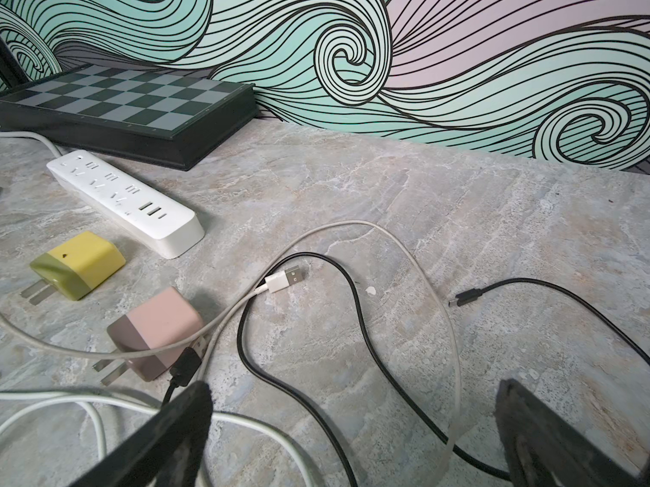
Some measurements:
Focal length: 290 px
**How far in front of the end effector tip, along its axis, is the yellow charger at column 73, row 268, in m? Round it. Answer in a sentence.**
The fingertips would come level with the yellow charger at column 73, row 268 after a forward move of 0.13 m.

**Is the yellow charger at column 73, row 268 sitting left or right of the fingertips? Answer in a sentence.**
Compared with the jaws, the yellow charger at column 73, row 268 is off to the left.

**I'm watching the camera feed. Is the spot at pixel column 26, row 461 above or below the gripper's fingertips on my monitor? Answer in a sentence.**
The spot at pixel column 26, row 461 appears below the gripper's fingertips in the photo.

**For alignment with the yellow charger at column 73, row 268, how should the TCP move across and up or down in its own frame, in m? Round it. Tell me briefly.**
Shift 0.22 m left and 0.04 m down.

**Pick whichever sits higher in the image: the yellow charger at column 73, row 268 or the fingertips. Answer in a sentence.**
The yellow charger at column 73, row 268 is higher in the image.

